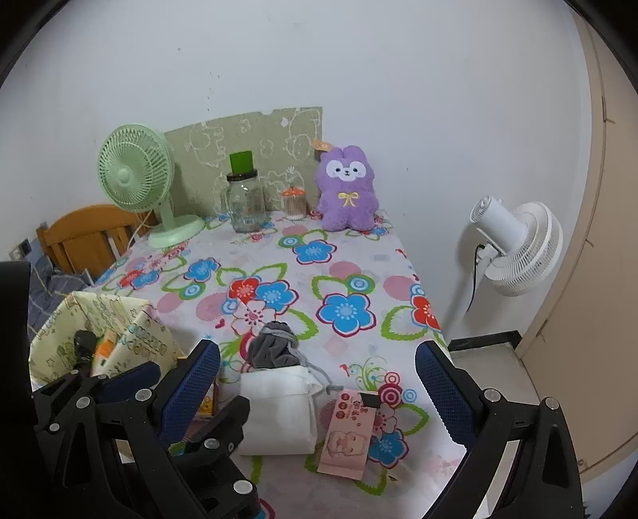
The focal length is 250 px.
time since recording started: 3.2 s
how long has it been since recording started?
3.2 seconds

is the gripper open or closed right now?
the gripper is open.

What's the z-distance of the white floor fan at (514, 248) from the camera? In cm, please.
~49.0 cm

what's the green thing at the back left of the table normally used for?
blowing air to cool people

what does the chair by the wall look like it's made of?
wood

